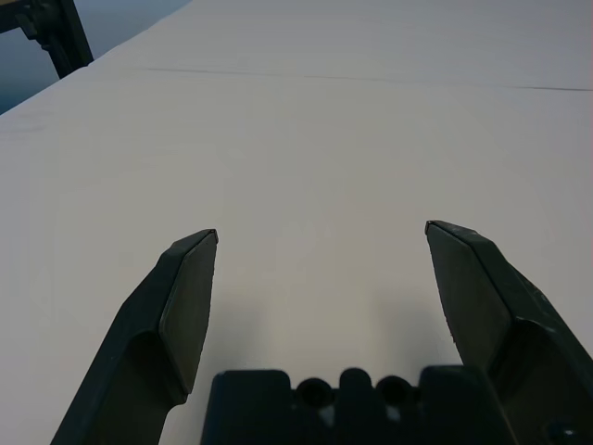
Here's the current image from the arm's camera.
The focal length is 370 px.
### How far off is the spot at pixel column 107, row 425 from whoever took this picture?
6.2 cm.

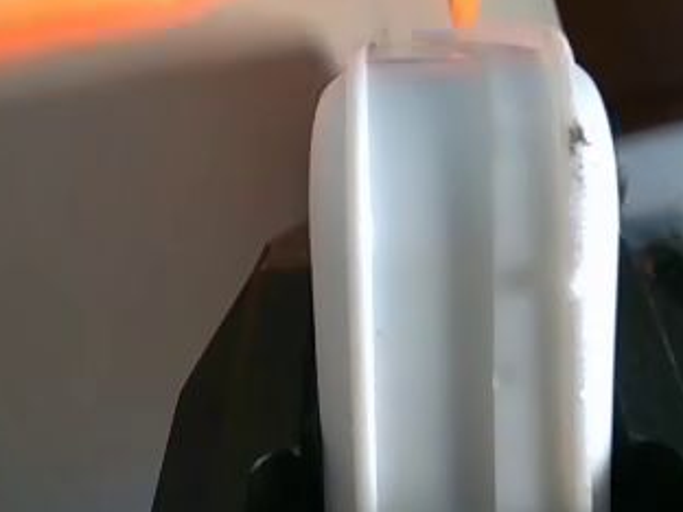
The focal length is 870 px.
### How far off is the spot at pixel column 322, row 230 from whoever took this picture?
7.6 cm.

